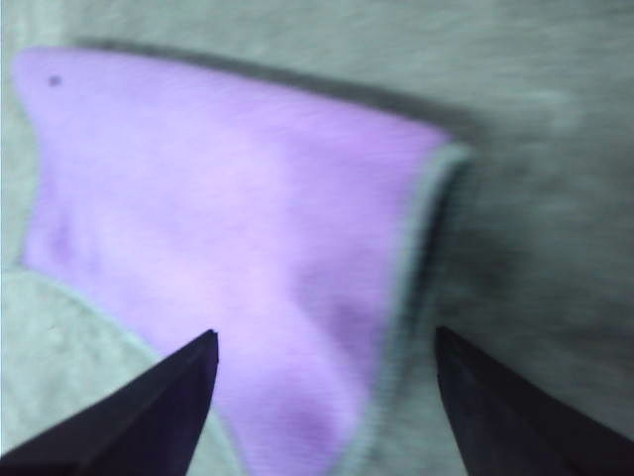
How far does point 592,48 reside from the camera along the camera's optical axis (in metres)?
0.100

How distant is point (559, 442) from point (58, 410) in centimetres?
28.6

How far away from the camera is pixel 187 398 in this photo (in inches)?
3.97

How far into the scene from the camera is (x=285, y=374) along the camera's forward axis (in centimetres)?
14.4

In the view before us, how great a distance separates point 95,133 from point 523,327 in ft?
0.624

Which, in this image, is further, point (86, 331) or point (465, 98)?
point (86, 331)

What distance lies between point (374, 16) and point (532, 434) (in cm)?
11.4

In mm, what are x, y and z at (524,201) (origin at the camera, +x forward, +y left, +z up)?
(110, -49, 9)

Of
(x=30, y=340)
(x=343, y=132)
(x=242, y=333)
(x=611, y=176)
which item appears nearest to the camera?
(x=611, y=176)

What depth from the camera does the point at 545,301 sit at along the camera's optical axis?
4.26 inches

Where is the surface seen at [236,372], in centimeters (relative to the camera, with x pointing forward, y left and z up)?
(16.0, 3.2, -4.8)

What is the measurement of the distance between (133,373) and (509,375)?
18.3 centimetres

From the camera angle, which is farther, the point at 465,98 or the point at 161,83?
the point at 161,83

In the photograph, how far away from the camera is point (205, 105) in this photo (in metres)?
0.161

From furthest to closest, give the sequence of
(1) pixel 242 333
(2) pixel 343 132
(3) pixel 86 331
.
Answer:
1. (3) pixel 86 331
2. (1) pixel 242 333
3. (2) pixel 343 132

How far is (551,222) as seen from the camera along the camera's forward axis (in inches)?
4.20

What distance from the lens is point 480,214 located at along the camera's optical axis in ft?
0.381

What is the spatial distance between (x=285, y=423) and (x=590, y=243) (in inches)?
3.92

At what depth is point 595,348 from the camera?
0.102 meters

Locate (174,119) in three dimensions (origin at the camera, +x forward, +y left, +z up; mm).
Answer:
(171, 57, 45)

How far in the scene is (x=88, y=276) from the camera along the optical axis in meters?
0.222

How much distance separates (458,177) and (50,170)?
210 millimetres

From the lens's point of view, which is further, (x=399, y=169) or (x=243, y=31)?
(x=243, y=31)
